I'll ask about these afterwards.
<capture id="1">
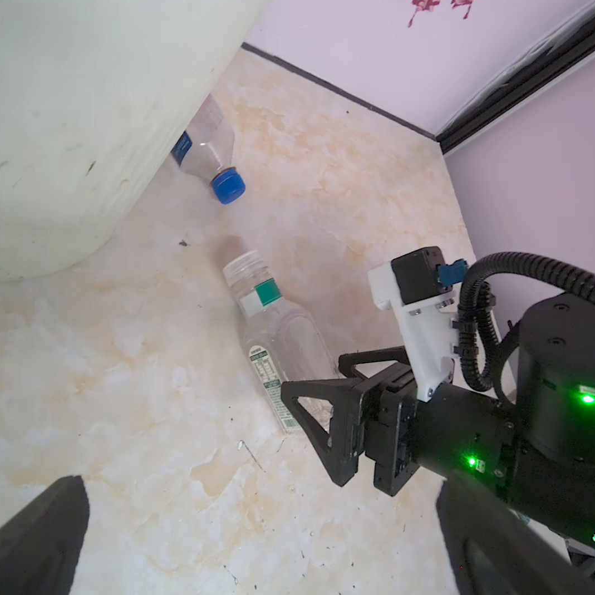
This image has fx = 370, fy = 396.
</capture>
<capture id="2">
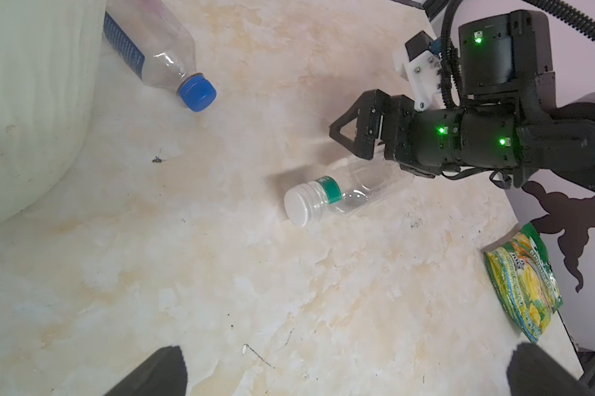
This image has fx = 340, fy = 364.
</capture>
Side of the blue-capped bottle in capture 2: left.
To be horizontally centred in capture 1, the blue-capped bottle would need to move right.
